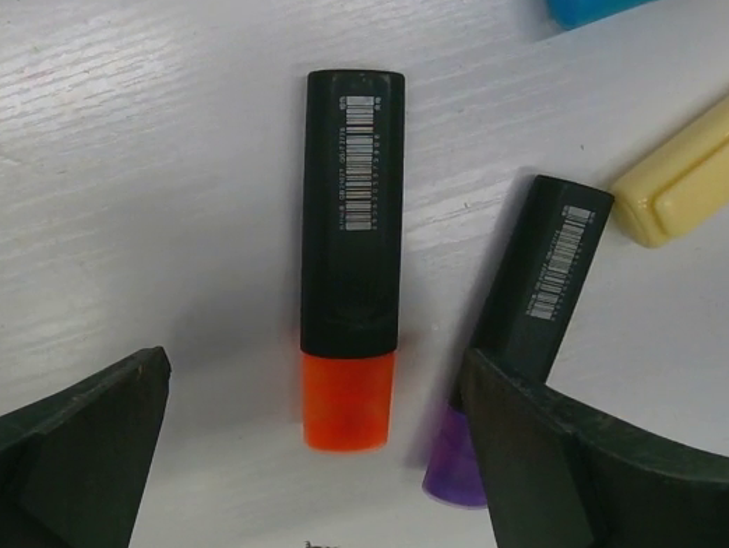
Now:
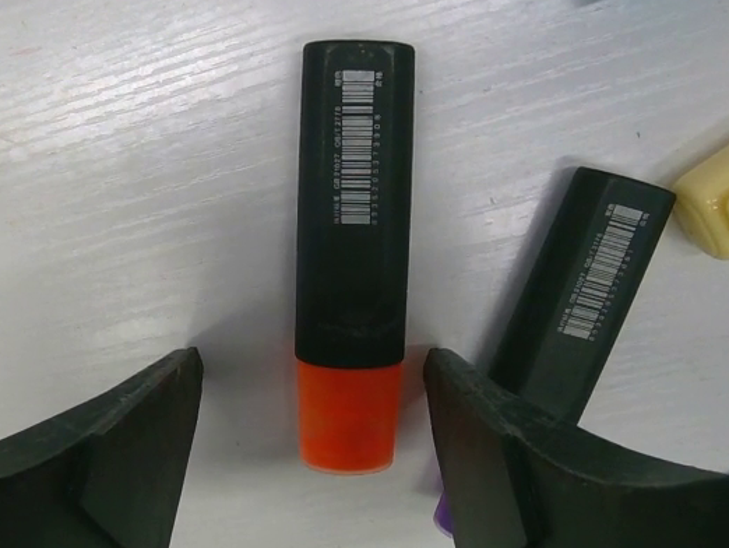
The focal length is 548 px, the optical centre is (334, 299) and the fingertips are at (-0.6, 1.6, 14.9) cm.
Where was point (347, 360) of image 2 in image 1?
[349, 350]
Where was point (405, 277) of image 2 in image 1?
[398, 275]
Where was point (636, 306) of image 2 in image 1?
[585, 290]
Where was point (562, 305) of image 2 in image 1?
[529, 292]
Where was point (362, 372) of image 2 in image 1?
[363, 360]
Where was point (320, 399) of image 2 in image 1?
[322, 387]
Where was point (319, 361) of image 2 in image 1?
[322, 353]
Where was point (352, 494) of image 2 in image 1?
[345, 470]
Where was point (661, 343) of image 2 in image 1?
[604, 320]
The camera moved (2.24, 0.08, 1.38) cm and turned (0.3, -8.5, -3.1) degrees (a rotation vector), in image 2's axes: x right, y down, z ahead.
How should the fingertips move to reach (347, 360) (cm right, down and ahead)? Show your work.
In image 1: (349, 350)
Lens distortion: small
Corrected for the turn = (349, 350) rotated by (-0.3, 8.5, 3.1) degrees = (428, 357)
Parallax in x = 428 - 347 = 81 px
Pixels from centre = 428 - 334 = 94 px
Depth = (focal length * move right - pixels from centre * move ahead) / parallax = (548 * 2.24 - 94 * 1.38) / 81 = (1227.52 - 129.72) / 81 = 1097.8 / 81 = 13.6 cm
Right of the camera = (x - centre x) * depth / focal length = (347 - 334) * 13.6 / 548 = 0.3 cm
Down from the camera = (y - centre y) * depth / focal length = (360 - 299) * 13.6 / 548 = 1.5 cm
From the fingertips = (right, down, depth) - fingertips = (0.3, 1.5, 13.6) - (-0.6, 1.6, 14.9) = (0.9, -0.1, -1.3) cm
Would closing now pinch that exact spot? maybe
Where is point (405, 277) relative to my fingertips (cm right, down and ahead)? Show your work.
In image 1: (398, 275)
Lens distortion: small
Corrected for the turn = (398, 275) rotated by (-0.3, 8.5, 3.1) degrees = (484, 283)
Parallax in x = 484 - 405 = 79 px
Pixels from centre = 484 - 334 = 150 px
Depth = (focal length * move right - pixels from centre * move ahead) / parallax = (548 * 2.24 - 150 * 1.38) / 79 = (1227.52 - 207) / 79 = 1020.52 / 79 = 12.9 cm
Right of the camera = (x - centre x) * depth / focal length = (405 - 334) * 12.9 / 548 = 1.7 cm
Down from the camera = (y - centre y) * depth / focal length = (277 - 299) * 12.9 / 548 = -0.5 cm
From the fingertips = (right, down, depth) - fingertips = (1.7, -0.5, 12.9) - (-0.6, 1.6, 14.9) = (2.3, -2.1, -2.0) cm
Would closing now pinch that exact spot? no
